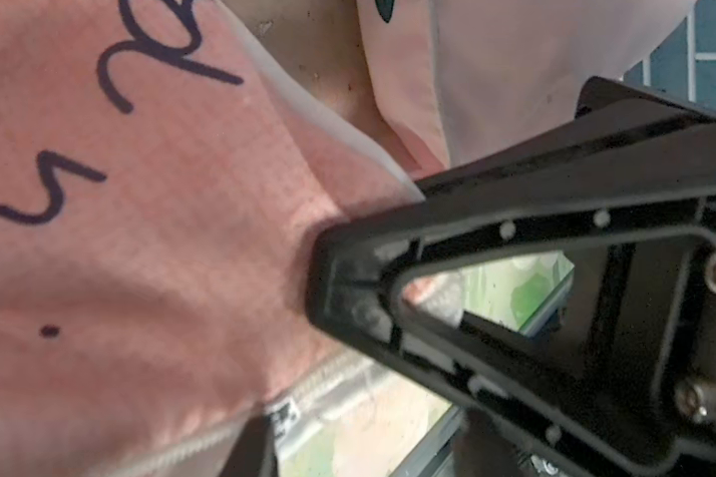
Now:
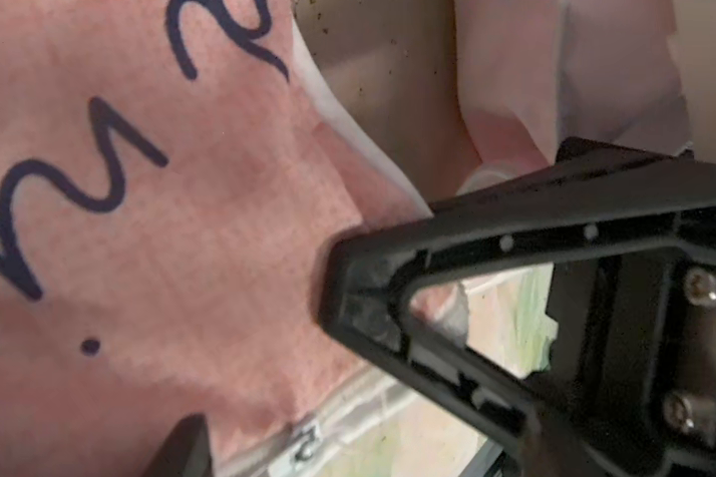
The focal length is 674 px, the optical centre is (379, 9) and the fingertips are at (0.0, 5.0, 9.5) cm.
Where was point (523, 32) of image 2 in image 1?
[407, 54]
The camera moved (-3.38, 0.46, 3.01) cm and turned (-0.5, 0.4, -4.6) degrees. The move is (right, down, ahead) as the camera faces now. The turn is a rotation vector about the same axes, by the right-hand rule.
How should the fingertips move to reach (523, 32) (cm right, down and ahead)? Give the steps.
In image 1: (407, 54)
Lens distortion: small
With the camera's turn undone = (407, 54) rotated by (0.5, -0.4, 4.6) degrees = (399, 50)
Disparity in x = 399 - 523 = -124 px
Pixels from centre = 399 - 379 = 20 px
Depth = (focal length * move right - pixels from centre * move ahead) / disparity = (674 * (-3.38) - 20 * 3.01) / (-124) = (-2278.12 - 60.2) / (-124) = -2338.32 / (-124) = 18.9 cm
Right of the camera = (x - centre x) * depth / focal length = (523 - 379) * 18.9 / 674 = 4.0 cm
Down from the camera = (y - centre y) * depth / focal length = (32 - 9) * 18.9 / 674 = 0.6 cm
Offset = (right, down, depth) - fingertips = (4.0, 0.6, 18.9) - (0.0, 5.0, 9.5) = (4.0, -4.4, 9.4) cm
Would closing now pinch that exact spot? no
